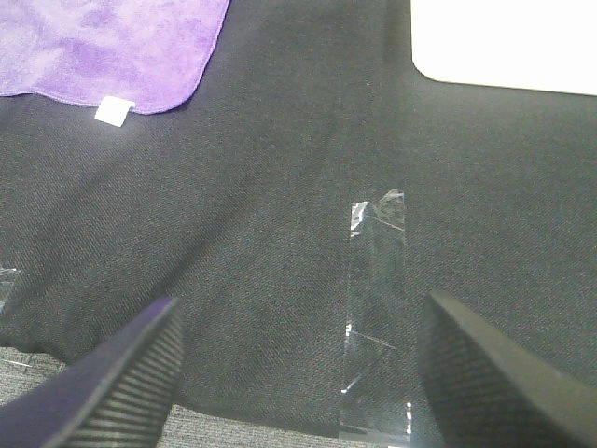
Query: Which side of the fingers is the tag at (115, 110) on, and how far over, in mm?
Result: Approximately 169 mm to the left.
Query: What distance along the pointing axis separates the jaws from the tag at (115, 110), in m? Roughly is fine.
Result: Roughly 0.36 m ahead of the tips.
